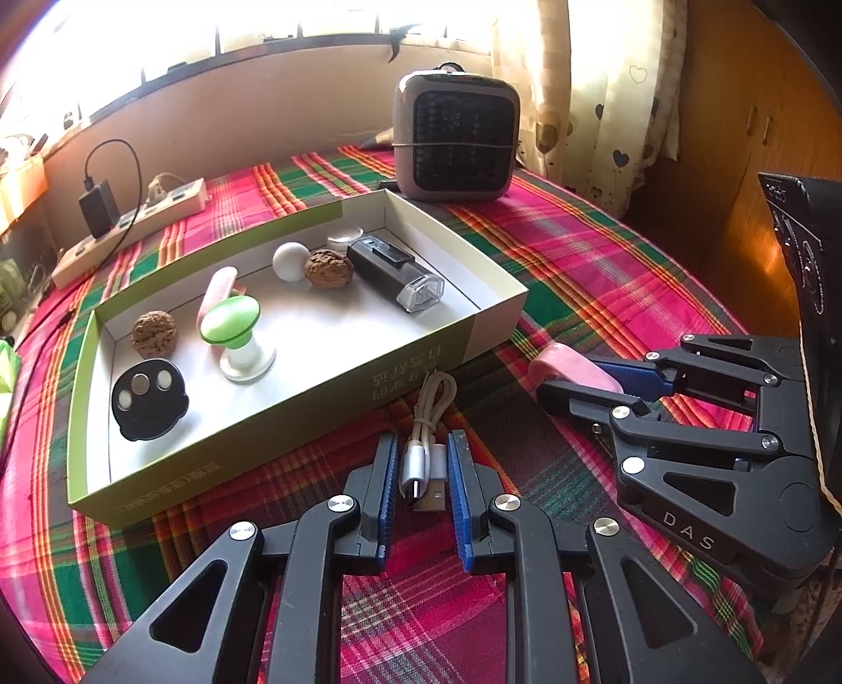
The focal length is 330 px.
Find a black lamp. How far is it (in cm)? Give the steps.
Location: (395, 274)
Endpoints: (381, 291), (409, 254)
Size in pixels = √((409 − 381)² + (291 − 254)²) = 46 px
Actual size ≈ 2.7 cm
Depth = focal length × actual size ÷ size in pixels = 330 × 2.7 ÷ 46 = 19.4 cm
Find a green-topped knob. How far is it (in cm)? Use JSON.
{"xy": [232, 321], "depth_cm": 13.4}
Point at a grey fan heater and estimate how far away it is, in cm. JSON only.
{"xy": [455, 137], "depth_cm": 23.8}
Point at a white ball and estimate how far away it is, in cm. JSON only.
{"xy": [291, 261], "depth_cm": 18.8}
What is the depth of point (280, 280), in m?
0.202
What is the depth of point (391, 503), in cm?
8.6
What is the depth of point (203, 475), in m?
0.103
